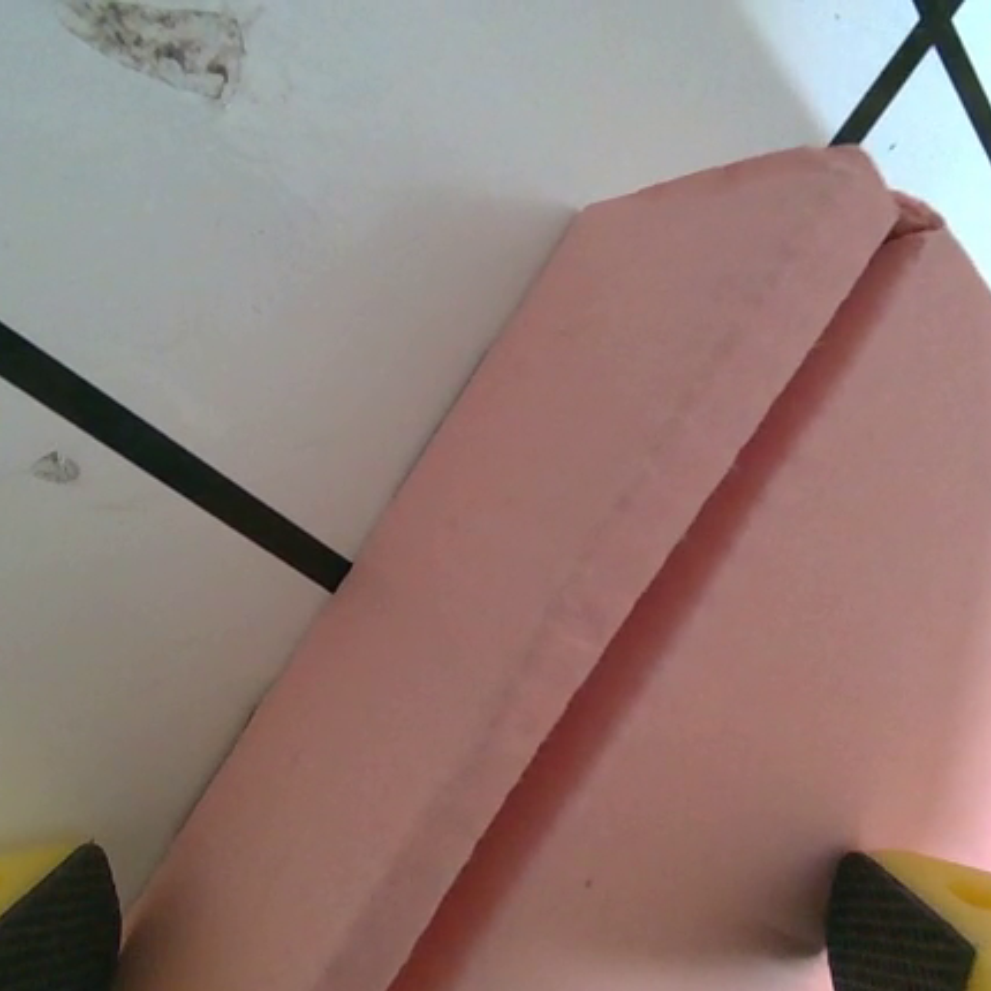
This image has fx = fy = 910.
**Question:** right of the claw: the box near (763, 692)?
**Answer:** yes

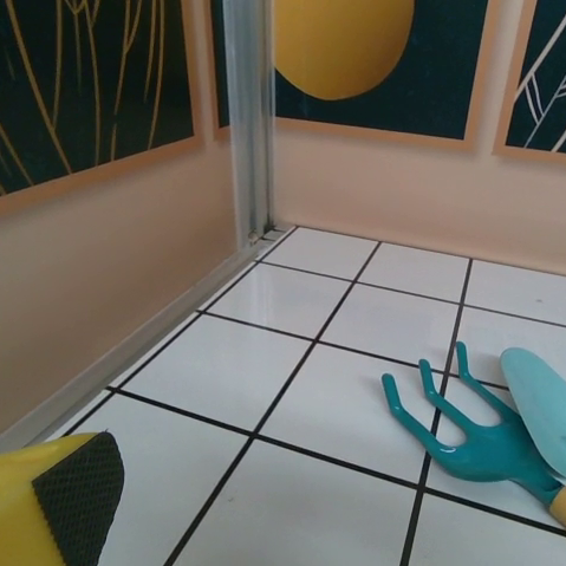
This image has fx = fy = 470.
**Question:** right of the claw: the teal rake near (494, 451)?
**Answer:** yes

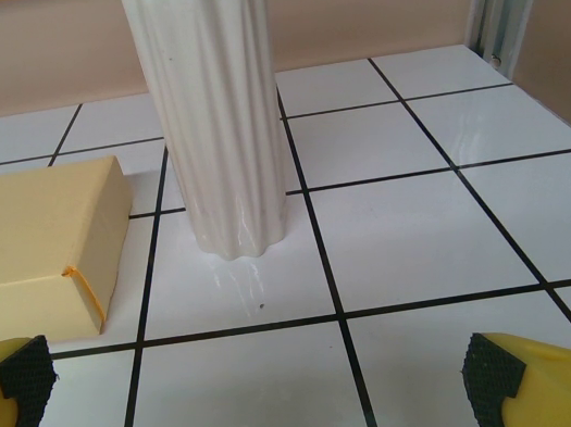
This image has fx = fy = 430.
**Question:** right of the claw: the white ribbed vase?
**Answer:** no

